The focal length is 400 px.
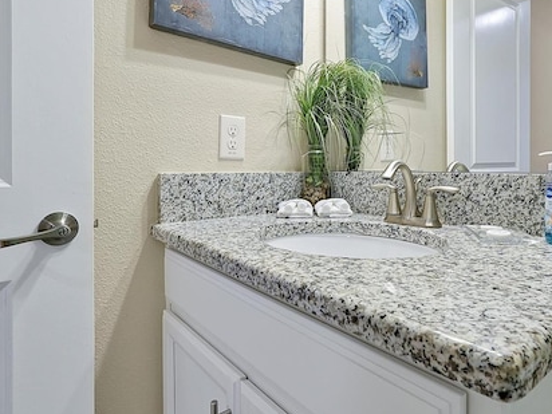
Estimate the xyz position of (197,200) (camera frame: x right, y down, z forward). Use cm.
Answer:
(-20, -2, 106)

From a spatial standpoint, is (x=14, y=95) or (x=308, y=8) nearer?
(x=14, y=95)

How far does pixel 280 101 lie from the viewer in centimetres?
123

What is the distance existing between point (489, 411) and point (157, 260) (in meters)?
0.88

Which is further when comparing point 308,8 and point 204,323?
point 308,8

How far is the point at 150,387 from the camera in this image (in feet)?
3.51

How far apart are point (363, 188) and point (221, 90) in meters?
0.48

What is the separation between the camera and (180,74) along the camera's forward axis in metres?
1.06

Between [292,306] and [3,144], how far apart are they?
0.62 m

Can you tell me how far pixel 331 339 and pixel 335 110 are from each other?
87 centimetres

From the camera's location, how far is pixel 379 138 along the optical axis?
1.20 metres

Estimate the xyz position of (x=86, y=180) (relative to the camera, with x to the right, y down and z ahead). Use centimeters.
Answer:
(-38, -5, 86)

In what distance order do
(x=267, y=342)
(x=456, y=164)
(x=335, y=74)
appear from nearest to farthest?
(x=267, y=342), (x=456, y=164), (x=335, y=74)

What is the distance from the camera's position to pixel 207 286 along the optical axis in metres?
0.78

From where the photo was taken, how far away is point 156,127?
40.7 inches

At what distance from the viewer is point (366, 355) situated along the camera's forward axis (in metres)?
0.41

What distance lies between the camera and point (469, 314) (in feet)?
1.18

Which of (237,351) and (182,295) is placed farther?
(182,295)

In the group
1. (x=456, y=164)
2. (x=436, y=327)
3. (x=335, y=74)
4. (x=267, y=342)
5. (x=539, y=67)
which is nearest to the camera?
(x=436, y=327)

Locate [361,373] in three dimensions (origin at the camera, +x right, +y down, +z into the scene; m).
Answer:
(0.09, 0.17, 0.42)

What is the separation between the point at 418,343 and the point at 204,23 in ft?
3.21

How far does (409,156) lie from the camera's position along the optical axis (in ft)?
3.63

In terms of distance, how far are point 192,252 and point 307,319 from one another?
0.38 meters
